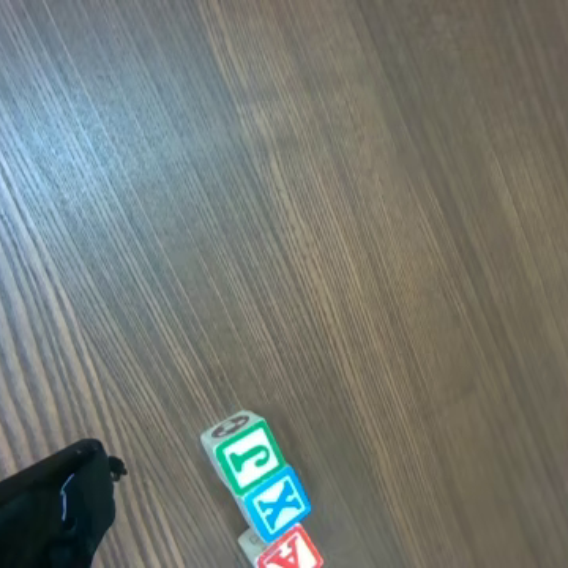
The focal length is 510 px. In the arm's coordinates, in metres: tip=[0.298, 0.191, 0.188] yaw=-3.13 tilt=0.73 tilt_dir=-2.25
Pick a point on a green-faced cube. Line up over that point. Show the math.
Green-faced cube: pixel (240, 444)
Where the gripper would land: (169, 374)
Offset right in the picture ≈ 0.031 m
Offset up in the picture ≈ -0.033 m
Picture right, in the arm's axes = (cos(yaw), sin(yaw)) = (cos(-3.13), sin(-3.13)) = (-1.000, -0.012)
Picture up, in the arm's axes = (-sin(yaw), cos(yaw)) = (0.012, -1.000)
Move = offset right × picture right + offset up × picture up = 0.031 × (-1.000, -0.012) + (-0.033) × (0.012, -1.000) = (-0.031, 0.033) m
New position = tip + move = (0.298, 0.191) + (-0.031, 0.033) = (0.267, 0.224) m
Length of the move = √((-0.031)² + 0.033²) = 0.045 m
Lined up to begin with (within 0.02 m)? 0.045 ≥ 0.02, so no
